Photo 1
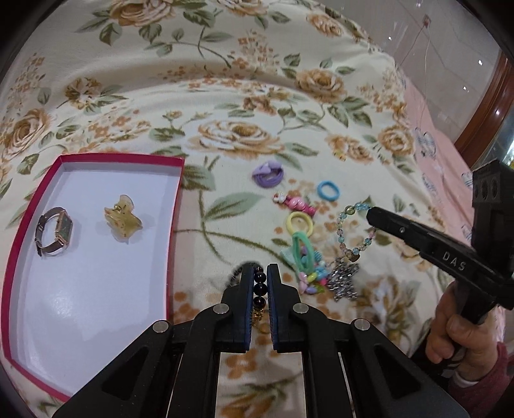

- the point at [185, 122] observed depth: 11.9 inches
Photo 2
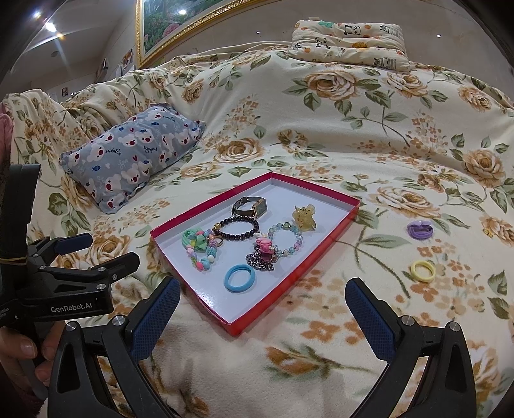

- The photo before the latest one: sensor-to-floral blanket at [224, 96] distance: 15.2 inches
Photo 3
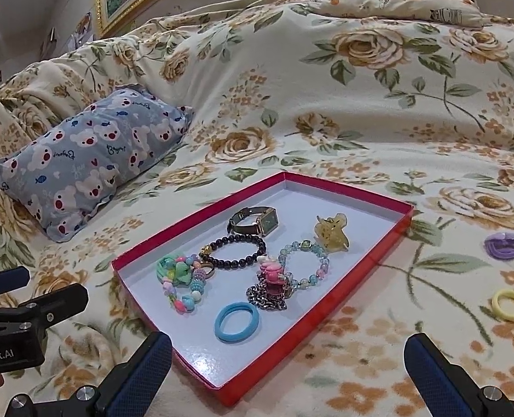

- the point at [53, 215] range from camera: 20.4 inches
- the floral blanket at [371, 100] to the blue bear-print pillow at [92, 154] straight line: 25.8 inches
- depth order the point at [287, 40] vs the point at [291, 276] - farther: the point at [287, 40]
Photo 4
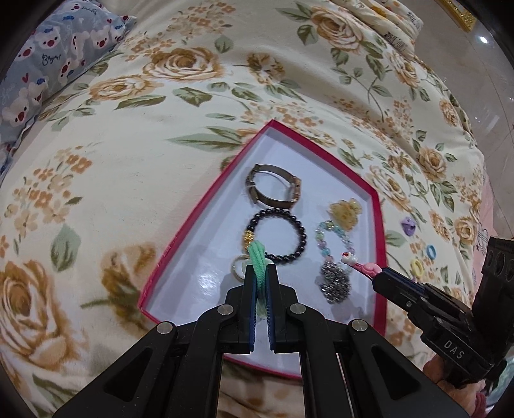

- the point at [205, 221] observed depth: 6.8 inches
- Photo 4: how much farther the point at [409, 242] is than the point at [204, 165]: 3.6 inches
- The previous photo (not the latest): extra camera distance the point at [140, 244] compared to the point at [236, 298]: 2.5 inches
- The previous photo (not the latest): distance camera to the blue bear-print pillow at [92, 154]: 23.5 inches
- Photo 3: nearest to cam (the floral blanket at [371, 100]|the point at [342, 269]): the point at [342, 269]
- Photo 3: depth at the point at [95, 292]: 12.2 inches
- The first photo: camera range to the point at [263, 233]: 8.9 inches
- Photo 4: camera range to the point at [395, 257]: 10.2 inches
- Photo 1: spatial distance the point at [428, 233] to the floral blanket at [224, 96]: 17.9 inches
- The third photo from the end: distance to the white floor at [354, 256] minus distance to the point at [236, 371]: 4.5 inches
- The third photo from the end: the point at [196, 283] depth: 8.9 inches
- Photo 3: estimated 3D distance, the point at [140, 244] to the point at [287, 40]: 23.0 inches
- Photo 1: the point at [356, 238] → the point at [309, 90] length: 19.4 inches
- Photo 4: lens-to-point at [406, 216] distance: 13.1 inches
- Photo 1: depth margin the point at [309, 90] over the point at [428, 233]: 15.6 inches
